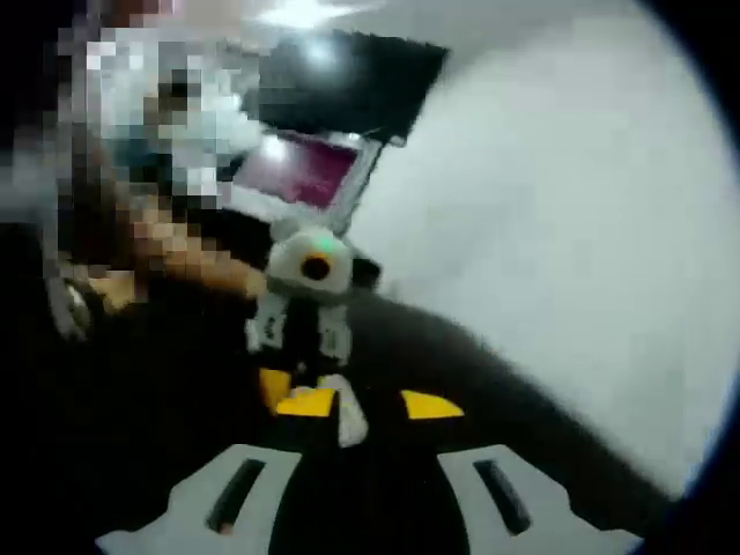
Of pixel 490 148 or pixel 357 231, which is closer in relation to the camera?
pixel 490 148

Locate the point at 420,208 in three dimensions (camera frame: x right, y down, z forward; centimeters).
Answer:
(25.3, -35.8, 118.1)

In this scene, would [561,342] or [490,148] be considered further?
[490,148]

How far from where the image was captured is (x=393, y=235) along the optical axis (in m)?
1.401

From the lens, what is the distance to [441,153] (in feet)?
3.682

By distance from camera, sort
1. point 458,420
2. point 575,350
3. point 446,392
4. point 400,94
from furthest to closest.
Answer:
point 400,94 > point 575,350 > point 446,392 > point 458,420

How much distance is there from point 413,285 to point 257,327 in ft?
3.027

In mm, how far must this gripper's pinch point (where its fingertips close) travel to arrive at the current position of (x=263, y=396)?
93

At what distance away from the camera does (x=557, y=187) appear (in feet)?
1.524

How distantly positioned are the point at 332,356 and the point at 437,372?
0.190m

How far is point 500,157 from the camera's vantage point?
27.68 inches

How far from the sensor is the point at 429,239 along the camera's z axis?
1030 millimetres

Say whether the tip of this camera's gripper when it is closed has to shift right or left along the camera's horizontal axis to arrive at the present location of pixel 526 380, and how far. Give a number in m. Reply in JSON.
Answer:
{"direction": "right", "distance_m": 0.294}

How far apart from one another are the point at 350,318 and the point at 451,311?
1.576ft

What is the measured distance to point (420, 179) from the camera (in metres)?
1.274

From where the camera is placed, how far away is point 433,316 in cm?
63.6

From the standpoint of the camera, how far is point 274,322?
197mm

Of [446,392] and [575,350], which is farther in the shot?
[575,350]

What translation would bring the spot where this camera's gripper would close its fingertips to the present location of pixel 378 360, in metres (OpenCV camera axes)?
(0.000, 0.048, 0.175)

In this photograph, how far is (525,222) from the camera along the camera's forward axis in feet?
1.847

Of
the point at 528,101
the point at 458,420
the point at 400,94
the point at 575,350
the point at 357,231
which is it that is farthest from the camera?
the point at 357,231

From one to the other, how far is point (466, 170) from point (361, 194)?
5.212 feet

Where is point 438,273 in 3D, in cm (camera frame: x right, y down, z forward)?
(26.1, -2.4, 90.6)

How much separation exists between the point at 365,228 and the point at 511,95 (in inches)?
57.90

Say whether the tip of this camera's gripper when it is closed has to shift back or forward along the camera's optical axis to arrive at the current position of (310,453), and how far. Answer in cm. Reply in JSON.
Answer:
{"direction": "back", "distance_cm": 6.9}

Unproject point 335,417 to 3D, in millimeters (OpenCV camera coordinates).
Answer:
(-14, 55, 86)

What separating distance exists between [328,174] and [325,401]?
634mm
